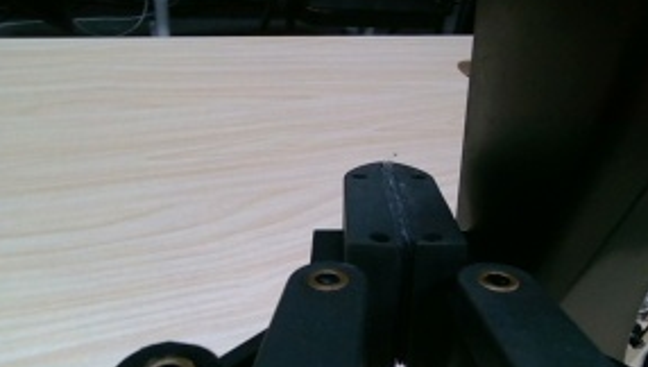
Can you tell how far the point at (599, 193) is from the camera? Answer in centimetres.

7.4 centimeters

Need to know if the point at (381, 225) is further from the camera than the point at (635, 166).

yes

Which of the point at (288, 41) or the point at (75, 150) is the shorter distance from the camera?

the point at (75, 150)

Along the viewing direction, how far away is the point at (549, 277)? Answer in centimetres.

8.6 centimeters

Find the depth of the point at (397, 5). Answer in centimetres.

121.6 centimeters

